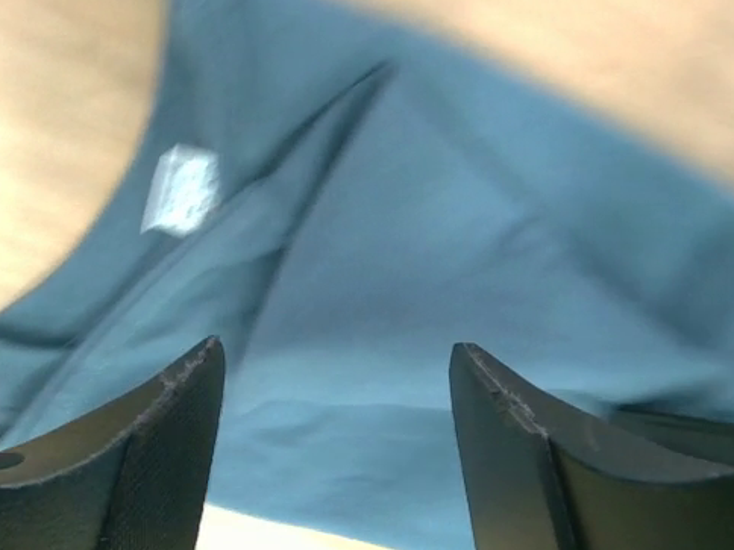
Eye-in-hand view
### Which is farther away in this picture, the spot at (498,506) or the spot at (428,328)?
spot at (428,328)

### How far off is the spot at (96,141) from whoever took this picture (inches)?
7.5

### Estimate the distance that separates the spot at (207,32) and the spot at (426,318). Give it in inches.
5.0

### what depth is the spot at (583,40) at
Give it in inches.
8.7

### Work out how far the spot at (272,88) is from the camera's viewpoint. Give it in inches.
7.8

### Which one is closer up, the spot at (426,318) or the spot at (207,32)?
spot at (207,32)

